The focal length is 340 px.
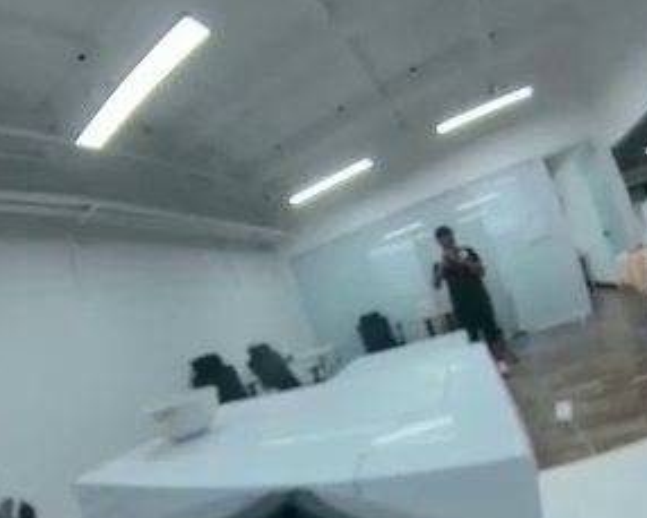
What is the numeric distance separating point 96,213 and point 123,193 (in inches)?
20.55

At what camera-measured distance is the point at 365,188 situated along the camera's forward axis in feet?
18.360

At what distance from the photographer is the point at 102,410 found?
2.536 metres

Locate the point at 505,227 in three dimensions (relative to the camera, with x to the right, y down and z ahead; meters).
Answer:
(2.604, -0.513, 4.704)

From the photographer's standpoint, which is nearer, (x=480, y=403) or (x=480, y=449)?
(x=480, y=449)

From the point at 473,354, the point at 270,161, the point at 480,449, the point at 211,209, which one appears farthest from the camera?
the point at 270,161

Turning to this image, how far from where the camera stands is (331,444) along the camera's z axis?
0.230m

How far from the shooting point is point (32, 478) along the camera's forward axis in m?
1.750

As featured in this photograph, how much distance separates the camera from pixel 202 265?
14.649 feet

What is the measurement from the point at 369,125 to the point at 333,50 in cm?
154.4

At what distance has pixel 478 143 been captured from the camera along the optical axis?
4942 millimetres

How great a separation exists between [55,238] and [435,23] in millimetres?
4656

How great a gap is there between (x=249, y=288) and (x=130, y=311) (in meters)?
2.061

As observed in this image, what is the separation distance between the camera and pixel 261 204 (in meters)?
5.808

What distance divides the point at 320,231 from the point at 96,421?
4381 millimetres

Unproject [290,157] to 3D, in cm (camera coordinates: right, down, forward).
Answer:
(-47.3, -153.0, 509.9)

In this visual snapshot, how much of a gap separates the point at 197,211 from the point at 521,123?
15.619 ft

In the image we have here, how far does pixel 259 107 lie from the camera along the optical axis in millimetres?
4124

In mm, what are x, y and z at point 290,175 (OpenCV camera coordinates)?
(-520, -1373, 5578)

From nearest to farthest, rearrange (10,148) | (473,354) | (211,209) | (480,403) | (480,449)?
(480,449), (480,403), (473,354), (10,148), (211,209)

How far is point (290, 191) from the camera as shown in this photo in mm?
5646

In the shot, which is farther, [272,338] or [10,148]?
[272,338]

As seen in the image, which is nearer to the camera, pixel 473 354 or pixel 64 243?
pixel 473 354
